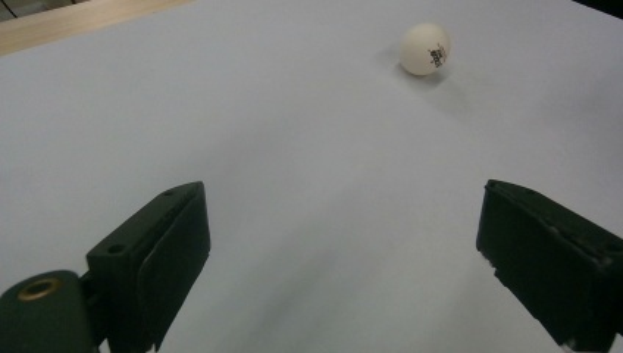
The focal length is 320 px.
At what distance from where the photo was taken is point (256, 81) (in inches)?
9.90

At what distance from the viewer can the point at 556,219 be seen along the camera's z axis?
0.064 m

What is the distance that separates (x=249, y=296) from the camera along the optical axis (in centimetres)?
15.7

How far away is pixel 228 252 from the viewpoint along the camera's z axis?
0.169 meters

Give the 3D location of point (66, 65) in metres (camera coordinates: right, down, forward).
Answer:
(-0.191, -0.086, 0.246)

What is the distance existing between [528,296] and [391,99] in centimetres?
20.2

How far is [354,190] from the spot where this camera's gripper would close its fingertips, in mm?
86

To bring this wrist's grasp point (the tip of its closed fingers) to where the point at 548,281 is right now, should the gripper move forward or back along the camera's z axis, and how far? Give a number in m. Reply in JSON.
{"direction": "back", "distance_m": 0.051}

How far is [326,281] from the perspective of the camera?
16.4 cm

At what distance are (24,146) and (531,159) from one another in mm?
336

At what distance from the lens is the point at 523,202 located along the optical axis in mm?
72

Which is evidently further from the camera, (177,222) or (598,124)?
(598,124)

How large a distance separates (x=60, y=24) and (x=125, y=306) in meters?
0.374

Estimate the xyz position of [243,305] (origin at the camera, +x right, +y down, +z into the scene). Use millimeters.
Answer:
(-33, 62, 154)

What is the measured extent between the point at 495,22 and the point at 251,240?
0.339 metres

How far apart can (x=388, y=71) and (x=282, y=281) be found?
197 millimetres

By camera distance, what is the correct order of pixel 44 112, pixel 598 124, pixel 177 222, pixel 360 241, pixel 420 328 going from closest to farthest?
pixel 177 222, pixel 420 328, pixel 360 241, pixel 44 112, pixel 598 124

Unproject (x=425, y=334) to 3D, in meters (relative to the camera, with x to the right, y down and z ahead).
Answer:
(0.054, 0.075, 0.152)

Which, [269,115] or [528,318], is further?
[269,115]

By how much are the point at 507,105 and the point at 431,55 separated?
77mm

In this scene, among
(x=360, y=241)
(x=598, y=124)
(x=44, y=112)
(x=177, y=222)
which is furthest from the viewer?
(x=598, y=124)

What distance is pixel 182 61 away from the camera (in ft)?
0.849

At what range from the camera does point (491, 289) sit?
166 mm

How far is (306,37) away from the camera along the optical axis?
291mm

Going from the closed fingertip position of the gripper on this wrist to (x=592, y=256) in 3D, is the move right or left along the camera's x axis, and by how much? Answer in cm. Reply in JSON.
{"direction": "right", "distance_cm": 3.8}

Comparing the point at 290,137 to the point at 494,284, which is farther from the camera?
the point at 290,137

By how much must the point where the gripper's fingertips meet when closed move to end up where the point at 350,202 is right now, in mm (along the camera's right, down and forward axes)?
(14, 8, 79)
